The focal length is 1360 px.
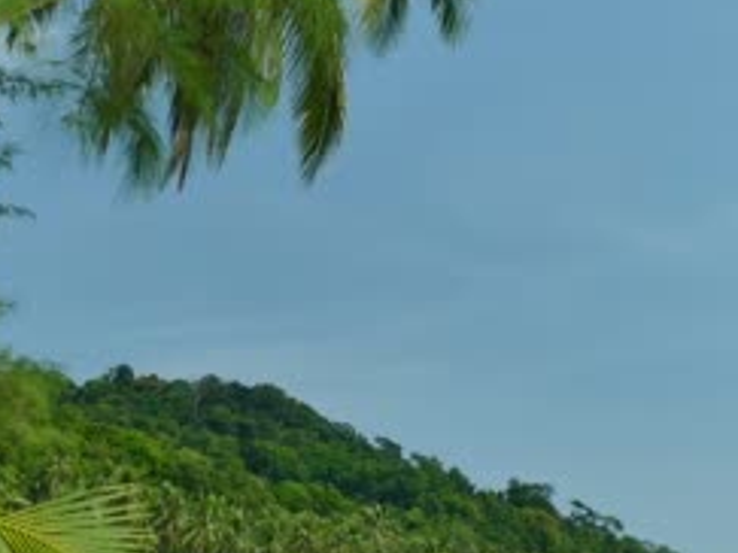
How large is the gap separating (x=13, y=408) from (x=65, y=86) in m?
1.91

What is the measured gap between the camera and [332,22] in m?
6.75

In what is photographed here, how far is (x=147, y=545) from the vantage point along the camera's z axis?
12.7ft

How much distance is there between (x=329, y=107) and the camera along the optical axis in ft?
39.2

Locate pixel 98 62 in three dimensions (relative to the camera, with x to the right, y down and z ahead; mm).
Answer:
(-1392, -1108, 7127)

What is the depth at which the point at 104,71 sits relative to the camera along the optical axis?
7137 mm

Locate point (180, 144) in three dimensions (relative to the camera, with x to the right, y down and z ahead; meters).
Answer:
(-1.52, -1.07, 11.13)

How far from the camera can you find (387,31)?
40.7ft

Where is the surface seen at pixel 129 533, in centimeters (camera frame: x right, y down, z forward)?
(-65, 70, 375)

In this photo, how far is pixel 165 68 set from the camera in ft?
20.7

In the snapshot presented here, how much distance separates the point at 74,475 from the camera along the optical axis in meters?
57.1

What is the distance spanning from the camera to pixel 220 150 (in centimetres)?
936

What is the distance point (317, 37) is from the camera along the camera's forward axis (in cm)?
708

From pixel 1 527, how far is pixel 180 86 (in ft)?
10.8
